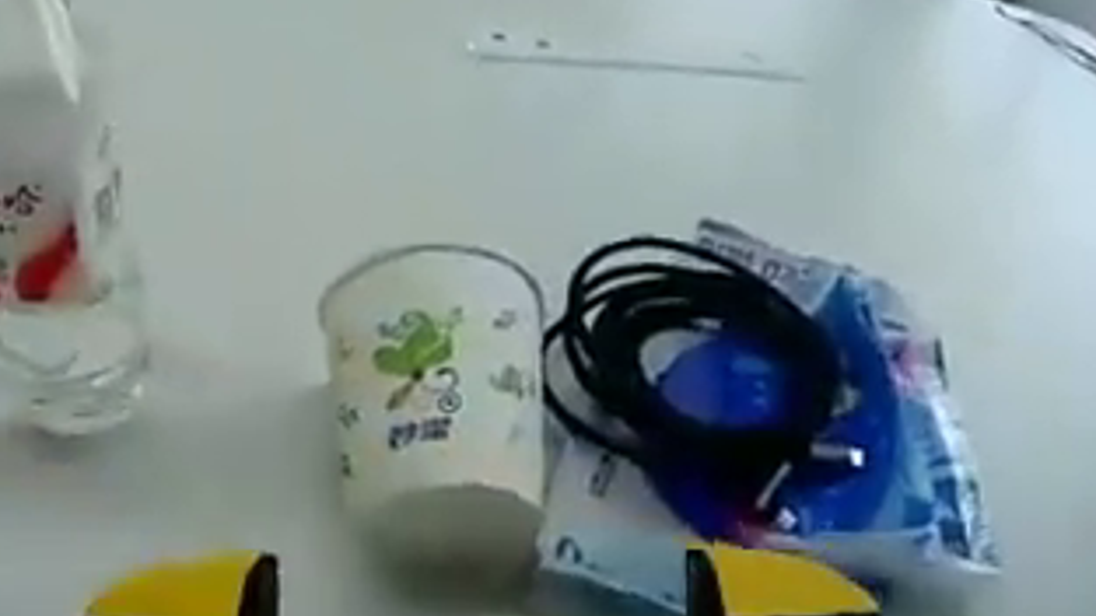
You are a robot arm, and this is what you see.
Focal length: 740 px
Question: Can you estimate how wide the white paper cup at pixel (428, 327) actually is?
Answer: 57 millimeters

